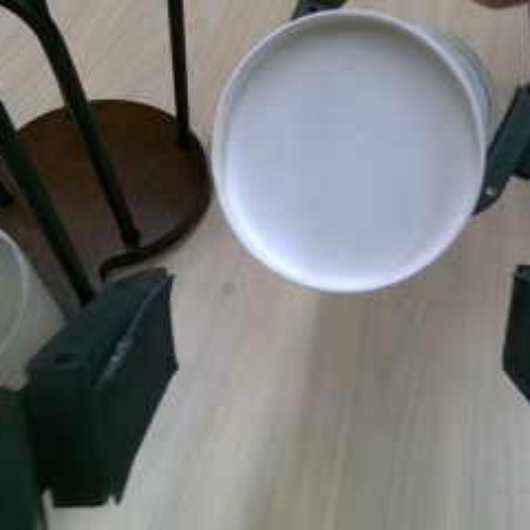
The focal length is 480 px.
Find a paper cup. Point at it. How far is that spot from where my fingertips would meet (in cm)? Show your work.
Where the fingertips would meet: at (335, 297), depth ≈ 11.4 cm
Paper cup: at (356, 115), depth ≈ 9.0 cm
Forward = object depth - fingertip depth = 9.0 - 11.4 = -2.4 cm
Right of the fingertips ≈ 0.2 cm
Down from the fingertips ≈ -3.6 cm
Distance = √(forward² + right² + down²) = √((-2.4)² + 0.2² + (-3.6)²) = 4.3 cm
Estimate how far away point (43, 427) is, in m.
0.064
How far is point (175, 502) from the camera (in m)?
0.176
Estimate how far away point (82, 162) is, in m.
0.243
